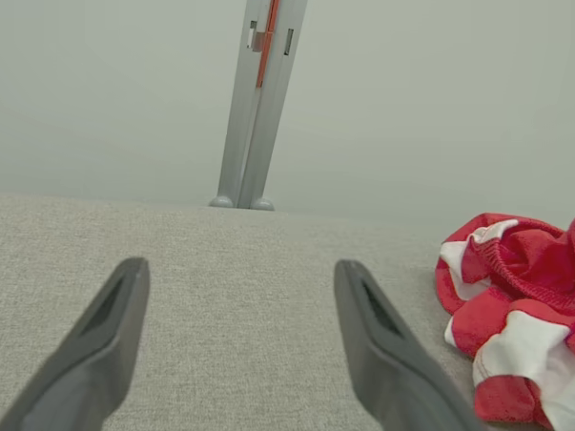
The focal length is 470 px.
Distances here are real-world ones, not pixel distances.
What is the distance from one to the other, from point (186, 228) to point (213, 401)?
18.2cm

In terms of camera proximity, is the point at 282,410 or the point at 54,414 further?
the point at 282,410

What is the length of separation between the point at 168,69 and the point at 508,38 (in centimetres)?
50.5

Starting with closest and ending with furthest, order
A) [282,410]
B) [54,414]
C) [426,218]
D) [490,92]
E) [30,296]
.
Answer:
[54,414] → [282,410] → [30,296] → [490,92] → [426,218]

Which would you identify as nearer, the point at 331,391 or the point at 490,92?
the point at 331,391

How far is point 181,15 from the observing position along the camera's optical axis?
61.4 centimetres

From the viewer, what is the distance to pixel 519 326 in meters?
0.25

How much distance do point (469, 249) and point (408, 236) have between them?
4.85 inches

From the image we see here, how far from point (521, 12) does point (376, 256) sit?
540 millimetres

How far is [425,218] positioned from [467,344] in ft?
1.98

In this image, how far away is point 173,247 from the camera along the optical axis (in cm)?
34.3

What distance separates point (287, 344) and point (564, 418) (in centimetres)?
13.7

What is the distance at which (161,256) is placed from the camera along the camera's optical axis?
32.9 centimetres

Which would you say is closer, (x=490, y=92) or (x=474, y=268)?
(x=474, y=268)

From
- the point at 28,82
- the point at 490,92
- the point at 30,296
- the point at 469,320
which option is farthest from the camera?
the point at 490,92

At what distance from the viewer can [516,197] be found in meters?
0.90

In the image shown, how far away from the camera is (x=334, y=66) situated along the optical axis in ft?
2.30

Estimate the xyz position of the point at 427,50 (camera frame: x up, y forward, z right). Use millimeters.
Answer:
(240, 726, 201)

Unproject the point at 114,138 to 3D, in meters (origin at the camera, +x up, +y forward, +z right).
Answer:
(0.113, 0.663, -0.250)

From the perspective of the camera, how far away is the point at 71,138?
2.118 feet

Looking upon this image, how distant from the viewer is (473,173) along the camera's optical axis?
2.797 ft

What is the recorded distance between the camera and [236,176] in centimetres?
74.8

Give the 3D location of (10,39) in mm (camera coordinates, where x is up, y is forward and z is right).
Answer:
(227, 569, -352)
